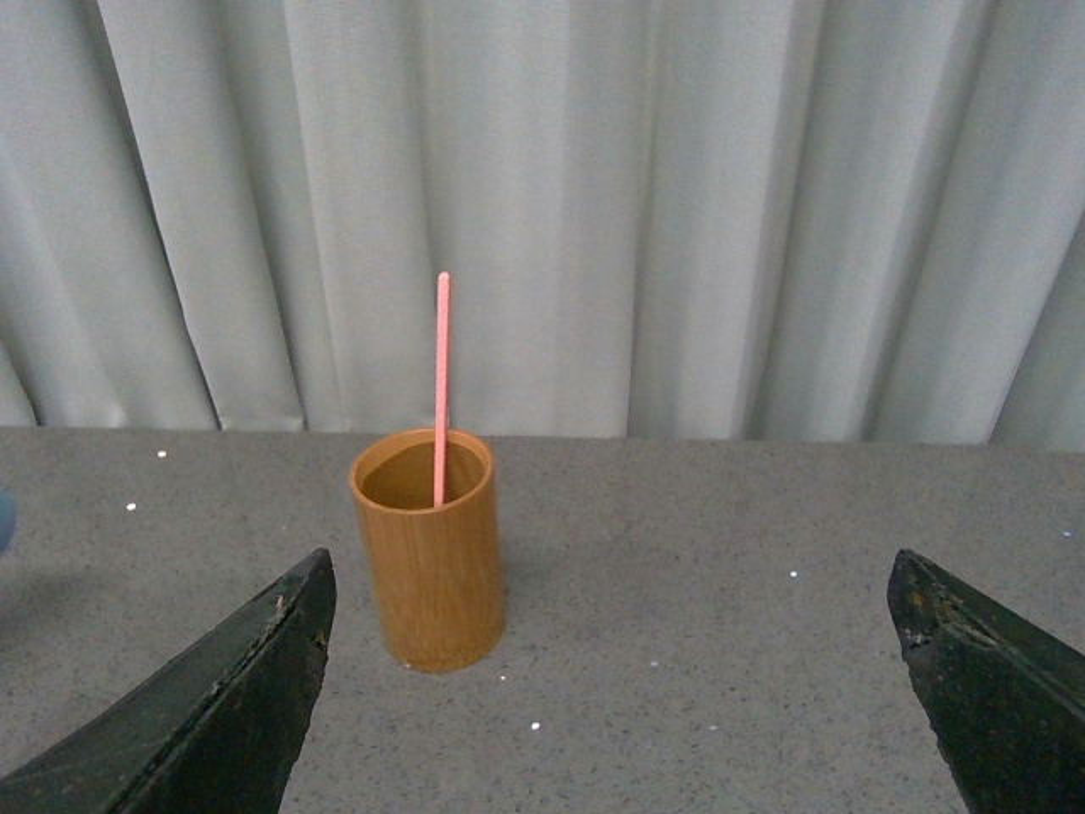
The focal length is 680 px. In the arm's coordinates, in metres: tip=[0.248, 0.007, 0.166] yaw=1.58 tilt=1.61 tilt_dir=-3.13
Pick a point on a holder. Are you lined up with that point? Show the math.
Holder: pixel (433, 562)
Spot straight below the gripper: below the picture
Error right in the picture ≈ -0.074 m
Error up in the picture ≈ 0.210 m
Picture right, in the arm's axes = (cos(yaw), sin(yaw)) = (cos(1.58), sin(1.58)) = (-0.009, 1.000)
Picture up, in the arm's axes = (-sin(yaw), cos(yaw)) = (-1.000, -0.009)
Move = error right × picture right + error up × picture up = -0.074 × (-0.009, 1.000) + 0.210 × (-1.000, -0.009) = (-0.209, -0.076) m
Goal = tip + move = (0.248, 0.007) + (-0.209, -0.076) = (0.039, -0.069) m
Distance to move = √((-0.209)² + (-0.076)²) = 0.222 m
Lined up (within 0.02 m)? 0.222 ≥ 0.02, so no
